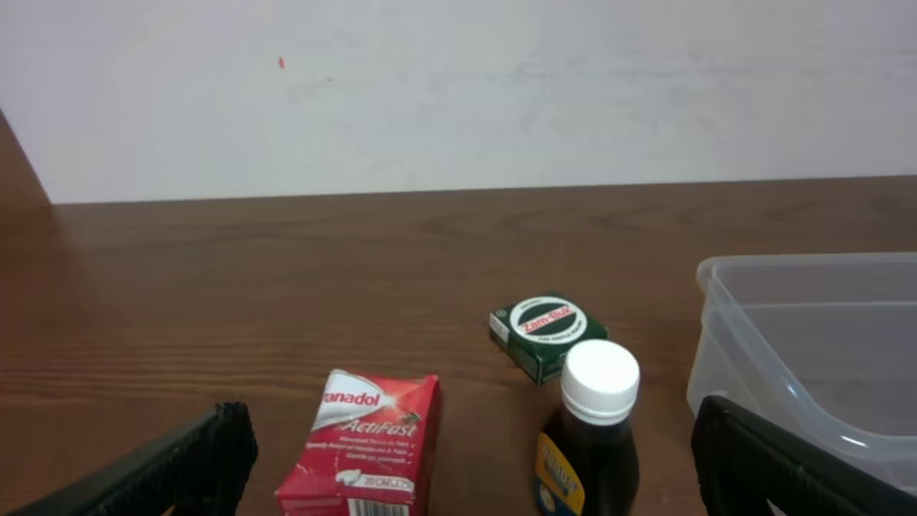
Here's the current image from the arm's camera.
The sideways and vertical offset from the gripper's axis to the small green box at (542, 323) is 59mm to the right and 122mm down.
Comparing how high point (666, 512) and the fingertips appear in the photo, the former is lower.
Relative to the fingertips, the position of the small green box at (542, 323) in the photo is higher.
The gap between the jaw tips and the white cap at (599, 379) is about 103mm.
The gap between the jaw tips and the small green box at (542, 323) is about 257mm.
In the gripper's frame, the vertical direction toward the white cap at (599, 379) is down.
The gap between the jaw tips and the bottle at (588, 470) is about 129mm.
